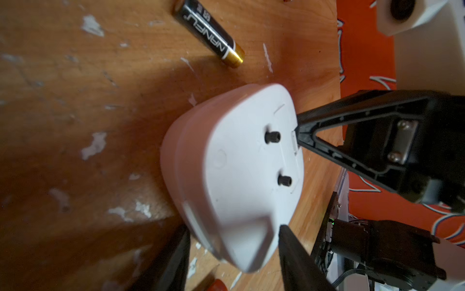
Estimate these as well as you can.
How far is the black-and-gold AA battery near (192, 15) beyond where the jaws currently end, along the gripper axis? Tell me briefly.
The black-and-gold AA battery: 42mm.
right shift needed to reach the black-and-gold AA battery? Yes or no?
no
Would you say the end effector should go up or down, in its camera view, to point directly at the black-and-gold AA battery? Answer in a sentence.
The gripper should go up.
